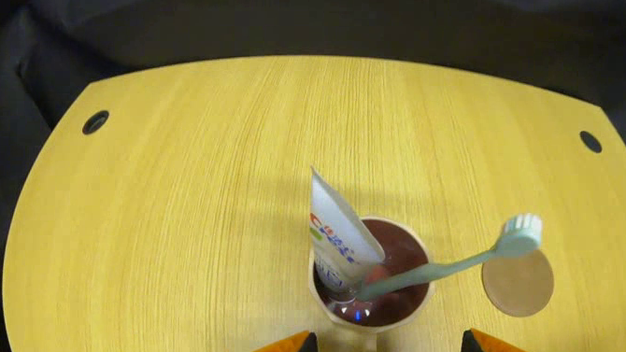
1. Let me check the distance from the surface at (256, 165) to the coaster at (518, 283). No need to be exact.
Around 32 cm
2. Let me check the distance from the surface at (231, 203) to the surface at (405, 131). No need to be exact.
Around 22 cm
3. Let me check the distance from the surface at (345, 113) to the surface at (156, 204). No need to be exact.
Around 26 cm
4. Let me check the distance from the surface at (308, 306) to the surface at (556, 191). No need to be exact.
Around 34 cm
